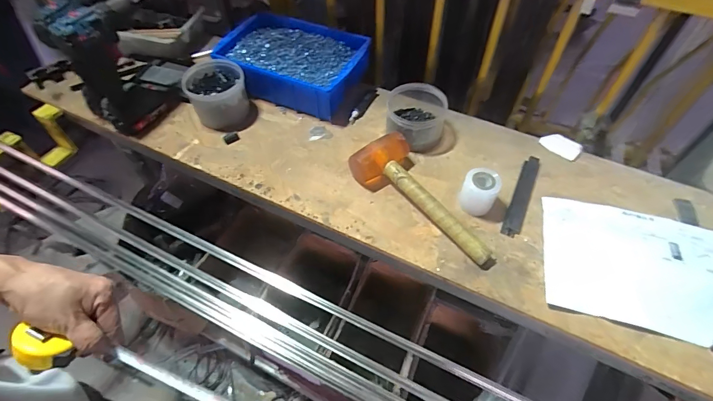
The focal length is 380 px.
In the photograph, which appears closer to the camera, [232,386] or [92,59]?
[92,59]

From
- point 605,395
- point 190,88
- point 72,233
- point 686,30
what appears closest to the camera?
point 72,233

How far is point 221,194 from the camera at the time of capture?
1.371 metres

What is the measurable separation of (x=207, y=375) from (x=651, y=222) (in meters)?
1.380

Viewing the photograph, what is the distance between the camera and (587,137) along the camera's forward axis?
1737 mm

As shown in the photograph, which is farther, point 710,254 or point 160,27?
point 160,27

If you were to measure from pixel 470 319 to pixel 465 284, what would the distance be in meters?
0.615

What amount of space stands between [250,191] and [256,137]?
0.143m

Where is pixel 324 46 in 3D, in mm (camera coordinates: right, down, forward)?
(-73, -352, 875)

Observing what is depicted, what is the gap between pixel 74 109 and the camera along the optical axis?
85.5 cm

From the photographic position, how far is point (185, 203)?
137.4 centimetres

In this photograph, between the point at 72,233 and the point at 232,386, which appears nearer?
the point at 72,233

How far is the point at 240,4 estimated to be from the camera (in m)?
1.314

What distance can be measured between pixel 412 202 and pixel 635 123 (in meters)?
1.465

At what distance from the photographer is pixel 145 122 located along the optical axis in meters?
0.812

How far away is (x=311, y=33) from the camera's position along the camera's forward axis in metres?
0.898

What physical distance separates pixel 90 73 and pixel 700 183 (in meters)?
1.158

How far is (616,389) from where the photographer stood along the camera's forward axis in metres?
0.865

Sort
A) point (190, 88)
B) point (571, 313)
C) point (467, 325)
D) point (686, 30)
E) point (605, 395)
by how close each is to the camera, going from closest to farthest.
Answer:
point (571, 313)
point (190, 88)
point (605, 395)
point (467, 325)
point (686, 30)

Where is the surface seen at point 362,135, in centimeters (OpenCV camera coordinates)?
(1.2, -13.3, 78.5)

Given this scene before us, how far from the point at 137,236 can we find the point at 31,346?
0.941 feet

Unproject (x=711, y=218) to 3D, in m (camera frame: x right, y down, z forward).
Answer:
(0.615, 0.031, 0.663)

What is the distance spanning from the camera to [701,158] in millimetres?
699
